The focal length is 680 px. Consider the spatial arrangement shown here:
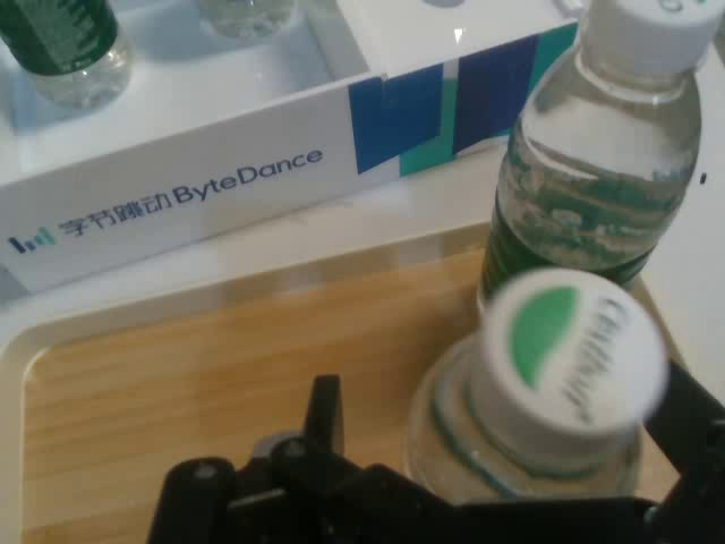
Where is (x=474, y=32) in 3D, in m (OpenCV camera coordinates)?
(0.053, -0.115, 0.333)

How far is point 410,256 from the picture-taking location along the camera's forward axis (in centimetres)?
35.0

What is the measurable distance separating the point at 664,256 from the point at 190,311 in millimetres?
240

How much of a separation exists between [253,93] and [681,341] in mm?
275

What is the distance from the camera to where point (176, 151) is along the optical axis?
31.0 centimetres

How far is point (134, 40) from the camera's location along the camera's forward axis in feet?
1.471

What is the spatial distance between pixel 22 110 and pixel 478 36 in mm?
278

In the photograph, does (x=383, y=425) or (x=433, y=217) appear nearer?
(x=383, y=425)

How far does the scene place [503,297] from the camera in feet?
0.441

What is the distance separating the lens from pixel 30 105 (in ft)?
1.386

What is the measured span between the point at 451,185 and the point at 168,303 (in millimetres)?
164

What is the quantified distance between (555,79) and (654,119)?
1.19 inches

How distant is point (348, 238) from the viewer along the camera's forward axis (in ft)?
1.202

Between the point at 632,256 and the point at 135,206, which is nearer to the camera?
the point at 632,256

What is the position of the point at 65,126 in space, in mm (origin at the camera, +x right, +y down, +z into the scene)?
(-178, -86, 413)

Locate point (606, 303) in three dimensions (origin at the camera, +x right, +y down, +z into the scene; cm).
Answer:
(4.6, 0.6, 13.0)

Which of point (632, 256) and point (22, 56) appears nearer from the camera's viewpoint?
point (632, 256)

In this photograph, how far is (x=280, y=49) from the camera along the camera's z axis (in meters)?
0.438

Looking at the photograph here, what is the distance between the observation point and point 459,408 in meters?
0.149

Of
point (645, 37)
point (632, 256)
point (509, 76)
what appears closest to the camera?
point (645, 37)

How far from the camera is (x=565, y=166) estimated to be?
205 mm

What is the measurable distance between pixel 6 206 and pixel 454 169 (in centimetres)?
22.6

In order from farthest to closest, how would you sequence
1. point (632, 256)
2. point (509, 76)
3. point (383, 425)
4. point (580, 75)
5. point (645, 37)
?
point (509, 76)
point (383, 425)
point (632, 256)
point (580, 75)
point (645, 37)
